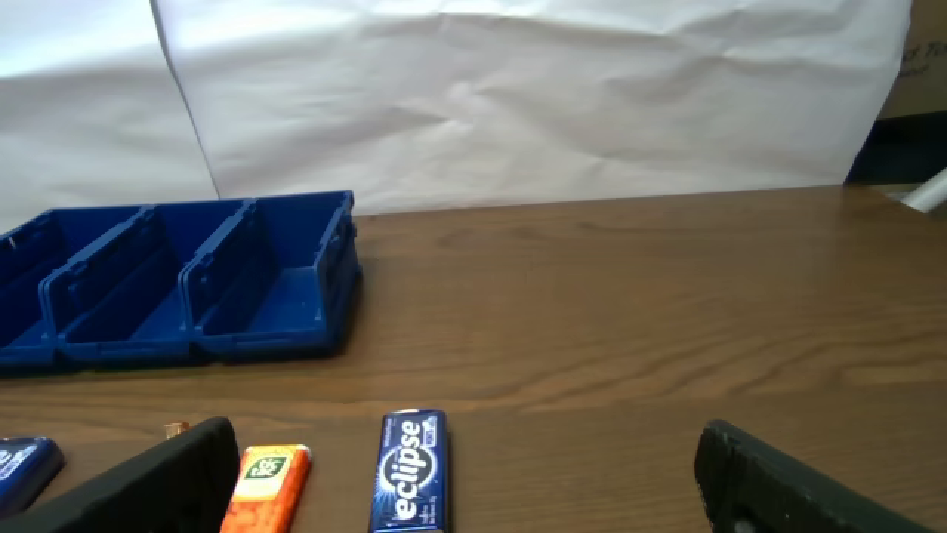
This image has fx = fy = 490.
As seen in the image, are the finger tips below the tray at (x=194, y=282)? yes
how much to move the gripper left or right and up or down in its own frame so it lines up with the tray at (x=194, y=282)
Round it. left 21 cm, then down 10 cm
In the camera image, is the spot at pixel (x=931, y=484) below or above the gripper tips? below
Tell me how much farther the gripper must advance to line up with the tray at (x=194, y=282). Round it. 23 cm
